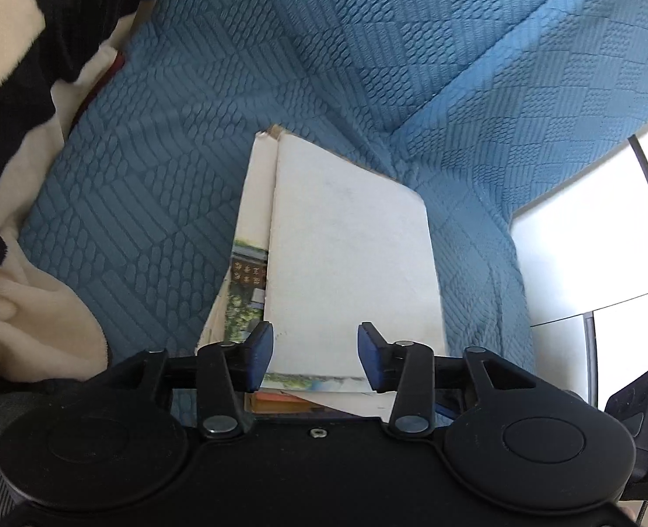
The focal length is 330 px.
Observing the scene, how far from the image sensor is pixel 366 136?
406 millimetres

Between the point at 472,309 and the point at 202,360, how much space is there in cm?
41.7

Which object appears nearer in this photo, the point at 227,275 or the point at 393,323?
the point at 227,275

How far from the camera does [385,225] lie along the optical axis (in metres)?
0.29

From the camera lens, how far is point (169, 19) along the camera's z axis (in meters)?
0.25

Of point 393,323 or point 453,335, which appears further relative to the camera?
point 453,335

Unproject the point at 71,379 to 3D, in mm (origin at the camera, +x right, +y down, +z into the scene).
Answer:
(-156, 74, 148)

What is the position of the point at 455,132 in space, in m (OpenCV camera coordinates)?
(0.182, -0.177, 0.397)

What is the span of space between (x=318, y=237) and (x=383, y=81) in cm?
25.1

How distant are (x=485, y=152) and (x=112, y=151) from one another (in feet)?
1.66

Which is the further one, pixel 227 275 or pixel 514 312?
pixel 514 312

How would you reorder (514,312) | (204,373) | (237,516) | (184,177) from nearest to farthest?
(237,516), (204,373), (184,177), (514,312)

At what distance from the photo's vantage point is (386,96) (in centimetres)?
38.0

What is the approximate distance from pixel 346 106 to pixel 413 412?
390 mm

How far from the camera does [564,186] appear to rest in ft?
1.90

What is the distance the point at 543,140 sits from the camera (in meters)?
0.41

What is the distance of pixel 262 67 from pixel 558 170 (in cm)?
53.3

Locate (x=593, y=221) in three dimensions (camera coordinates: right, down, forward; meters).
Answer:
(0.576, -0.081, 0.515)

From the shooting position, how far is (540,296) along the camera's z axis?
62.0 cm

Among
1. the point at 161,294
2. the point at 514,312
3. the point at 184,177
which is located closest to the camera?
the point at 161,294

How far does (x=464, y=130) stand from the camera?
15.65 inches

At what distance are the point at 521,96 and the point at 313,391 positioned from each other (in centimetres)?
42.6

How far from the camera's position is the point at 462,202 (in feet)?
1.64
